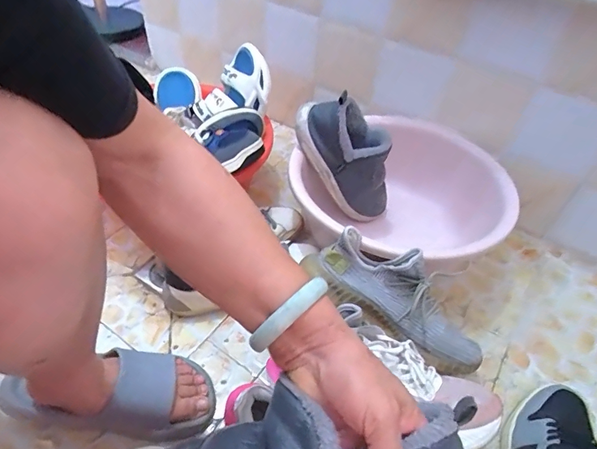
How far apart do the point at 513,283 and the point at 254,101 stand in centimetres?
58.4

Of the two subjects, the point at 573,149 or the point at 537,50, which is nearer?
the point at 537,50

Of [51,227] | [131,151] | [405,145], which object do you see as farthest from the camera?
[405,145]

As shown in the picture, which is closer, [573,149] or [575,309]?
[575,309]

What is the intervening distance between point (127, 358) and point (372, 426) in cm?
39.1

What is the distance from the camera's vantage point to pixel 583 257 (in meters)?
0.800

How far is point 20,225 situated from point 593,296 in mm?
875

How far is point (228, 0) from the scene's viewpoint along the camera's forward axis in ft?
2.953

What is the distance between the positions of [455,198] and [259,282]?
638 mm

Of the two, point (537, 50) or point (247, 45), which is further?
point (247, 45)

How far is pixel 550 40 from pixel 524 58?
6.8 cm

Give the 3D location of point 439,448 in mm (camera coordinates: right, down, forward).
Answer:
(96, 153, 270)

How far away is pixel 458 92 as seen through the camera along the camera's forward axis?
2.924 feet

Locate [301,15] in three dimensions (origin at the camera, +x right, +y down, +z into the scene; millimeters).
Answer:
(6, -420, 829)

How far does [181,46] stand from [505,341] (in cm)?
98.9

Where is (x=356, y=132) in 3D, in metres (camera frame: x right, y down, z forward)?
(0.105, -0.166, 0.740)

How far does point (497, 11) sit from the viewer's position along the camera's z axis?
25.92 inches

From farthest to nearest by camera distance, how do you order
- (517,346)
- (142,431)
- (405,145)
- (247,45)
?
(405,145), (247,45), (517,346), (142,431)

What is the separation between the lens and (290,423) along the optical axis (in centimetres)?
27.3

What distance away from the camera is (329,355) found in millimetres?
277

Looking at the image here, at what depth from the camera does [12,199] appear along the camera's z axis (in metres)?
0.192

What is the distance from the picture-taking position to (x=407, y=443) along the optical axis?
27.0 centimetres

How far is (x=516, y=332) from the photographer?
66.9 cm
